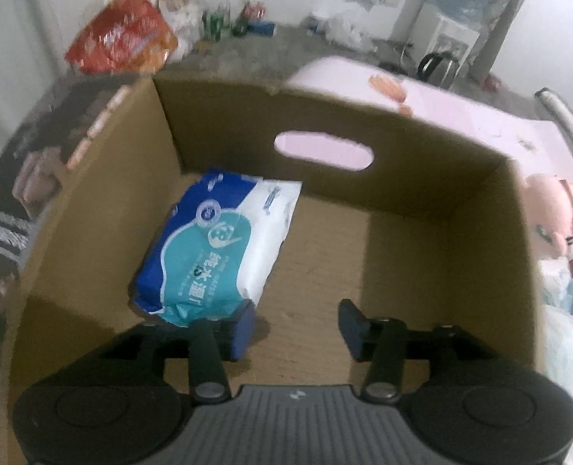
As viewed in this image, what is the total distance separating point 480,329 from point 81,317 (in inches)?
10.97

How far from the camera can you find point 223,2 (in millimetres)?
1185

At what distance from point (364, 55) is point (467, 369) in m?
1.559

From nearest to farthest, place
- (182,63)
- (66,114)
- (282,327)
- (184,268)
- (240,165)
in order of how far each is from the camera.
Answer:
(184,268), (282,327), (240,165), (66,114), (182,63)

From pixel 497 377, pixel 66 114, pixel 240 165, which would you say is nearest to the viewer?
pixel 497 377

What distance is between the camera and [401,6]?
44.82 inches

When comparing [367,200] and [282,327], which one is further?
[367,200]

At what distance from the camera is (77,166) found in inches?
5.50

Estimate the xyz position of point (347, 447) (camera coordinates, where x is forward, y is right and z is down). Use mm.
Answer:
(44, 11, 42)

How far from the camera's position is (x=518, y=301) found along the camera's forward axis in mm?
136

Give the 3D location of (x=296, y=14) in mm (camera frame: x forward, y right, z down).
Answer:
(1275, 40, -1217)

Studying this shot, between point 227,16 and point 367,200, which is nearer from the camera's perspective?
point 367,200

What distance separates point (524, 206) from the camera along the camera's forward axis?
152 millimetres

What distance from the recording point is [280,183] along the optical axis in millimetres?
229

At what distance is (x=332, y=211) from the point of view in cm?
26.5

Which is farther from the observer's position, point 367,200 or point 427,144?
point 367,200

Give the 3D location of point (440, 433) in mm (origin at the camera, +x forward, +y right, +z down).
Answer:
(42, 31, 41)

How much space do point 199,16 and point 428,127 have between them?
1508mm

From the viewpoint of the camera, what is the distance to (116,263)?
0.621ft

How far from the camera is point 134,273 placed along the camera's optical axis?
217mm

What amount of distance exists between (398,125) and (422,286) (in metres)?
0.143

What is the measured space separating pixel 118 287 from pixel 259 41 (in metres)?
1.433

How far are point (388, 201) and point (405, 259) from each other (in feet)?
0.182
